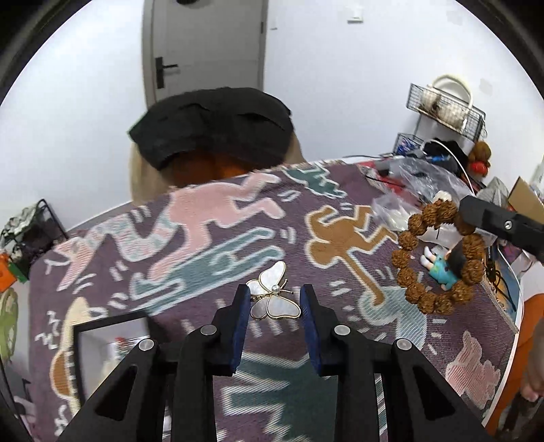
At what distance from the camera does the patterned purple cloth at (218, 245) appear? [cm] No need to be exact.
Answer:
Approx. 29 cm
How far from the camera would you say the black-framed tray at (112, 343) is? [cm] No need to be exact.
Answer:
Approx. 17 cm
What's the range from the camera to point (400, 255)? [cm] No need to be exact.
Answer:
Approx. 16 cm
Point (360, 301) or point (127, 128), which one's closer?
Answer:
Point (360, 301)
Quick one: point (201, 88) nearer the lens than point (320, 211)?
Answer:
No
